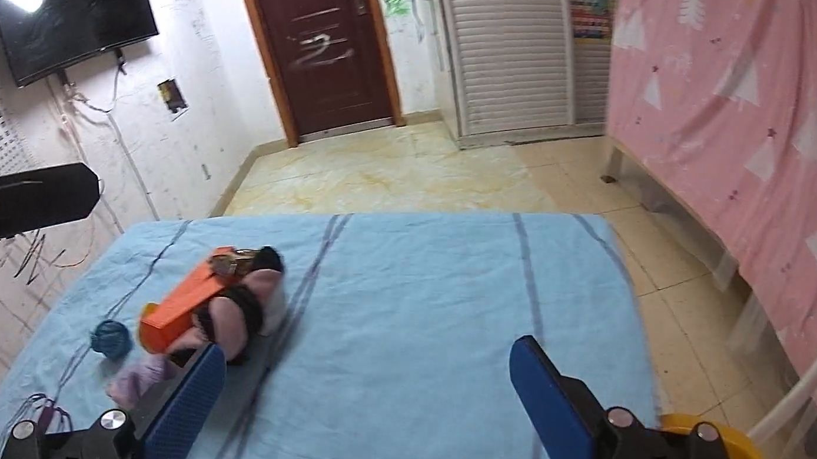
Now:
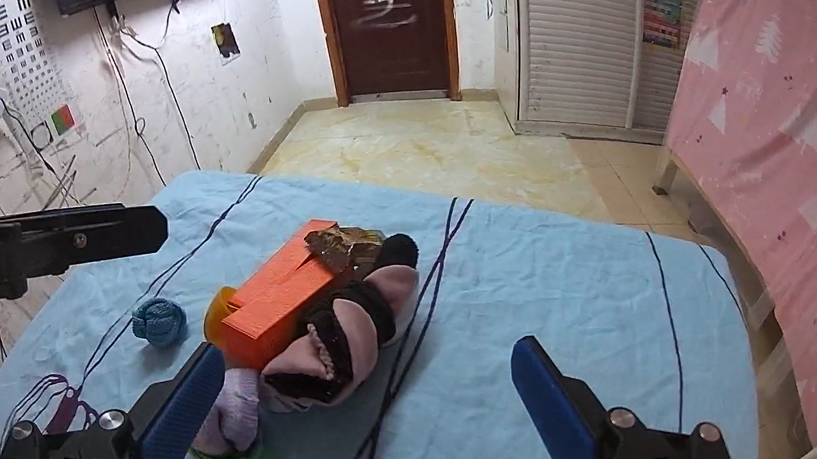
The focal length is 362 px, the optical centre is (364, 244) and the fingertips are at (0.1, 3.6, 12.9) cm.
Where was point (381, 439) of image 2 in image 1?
[258, 403]
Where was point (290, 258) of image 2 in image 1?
[197, 277]
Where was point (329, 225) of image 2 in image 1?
[227, 249]
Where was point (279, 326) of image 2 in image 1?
[179, 321]
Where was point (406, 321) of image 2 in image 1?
[278, 313]
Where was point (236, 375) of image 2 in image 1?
[149, 356]
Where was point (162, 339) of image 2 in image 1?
[113, 351]
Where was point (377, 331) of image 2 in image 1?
[245, 318]
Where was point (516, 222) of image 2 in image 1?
[385, 225]
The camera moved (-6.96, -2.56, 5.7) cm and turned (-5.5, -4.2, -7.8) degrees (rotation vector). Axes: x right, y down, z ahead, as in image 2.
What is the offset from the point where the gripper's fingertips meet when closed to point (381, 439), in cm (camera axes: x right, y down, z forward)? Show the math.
Same point in image 1: (258, 403)
Lens distortion: too large to triangulate
Depth: about 15.8 cm
Right of the camera: about 0.8 cm
Down from the camera: about 9.5 cm
Offset = (right, down, depth) - fingertips = (0.8, 9.5, 15.8) - (0.1, 3.6, 12.9) = (0.7, 5.9, 2.9) cm
Between the fingers? no
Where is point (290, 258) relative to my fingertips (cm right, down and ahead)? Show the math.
Same point in image 1: (197, 277)
Lens distortion: too large to triangulate
Depth: about 22.6 cm
Right of the camera = (x - centre x) * depth / focal length = (290 - 364) * 22.6 / 362 = -4.6 cm
Down from the camera = (y - centre y) * depth / focal length = (258 - 244) * 22.6 / 362 = 0.9 cm
Offset = (right, down, depth) - fingertips = (-4.6, 0.9, 22.6) - (0.1, 3.6, 12.9) = (-4.7, -2.7, 9.7) cm
Between the fingers? no
